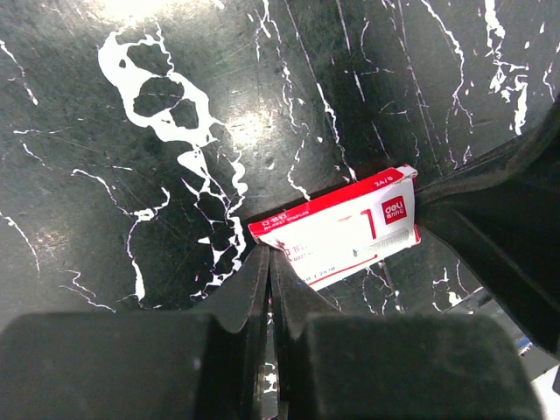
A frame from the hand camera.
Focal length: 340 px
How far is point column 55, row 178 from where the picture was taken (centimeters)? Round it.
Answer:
Roughly 11 cm.
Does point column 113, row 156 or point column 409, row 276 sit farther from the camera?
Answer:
Point column 409, row 276.
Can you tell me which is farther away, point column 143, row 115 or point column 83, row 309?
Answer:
Point column 83, row 309.
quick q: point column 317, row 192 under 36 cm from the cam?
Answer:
Yes.
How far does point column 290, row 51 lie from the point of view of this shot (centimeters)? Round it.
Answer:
Roughly 12 cm.
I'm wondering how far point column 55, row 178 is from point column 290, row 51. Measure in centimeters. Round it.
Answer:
Roughly 9 cm.
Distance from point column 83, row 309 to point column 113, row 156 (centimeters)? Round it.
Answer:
Roughly 7 cm.
